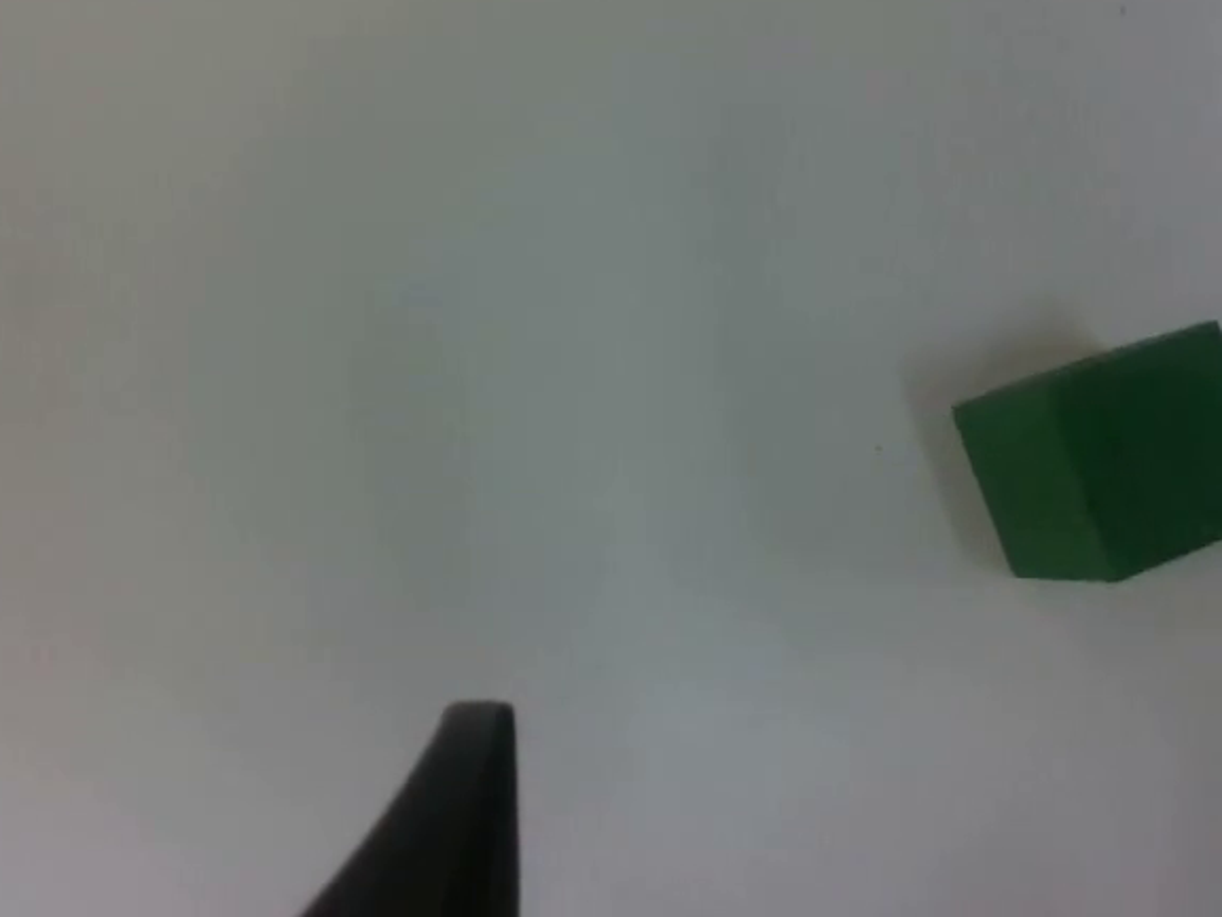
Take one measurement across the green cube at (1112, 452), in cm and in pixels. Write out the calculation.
True span ≈ 5.2 cm
Edge pixels: (1082, 359), (1151, 568)
Span in pixels = √((1151 - 1082)² + (568 - 359)²) = 220 px
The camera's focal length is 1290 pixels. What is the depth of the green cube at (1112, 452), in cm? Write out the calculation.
Depth = focal length · true span / span in pixels = 1290 · 5.2 / 220 = 30.5 cm
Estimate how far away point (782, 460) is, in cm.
34.5
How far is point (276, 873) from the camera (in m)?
0.313
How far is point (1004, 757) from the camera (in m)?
0.345
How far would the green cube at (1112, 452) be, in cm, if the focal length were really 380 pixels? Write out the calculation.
Depth = focal length · true span / span in pixels = 380 · 5.2 / 220 = 9.0 cm
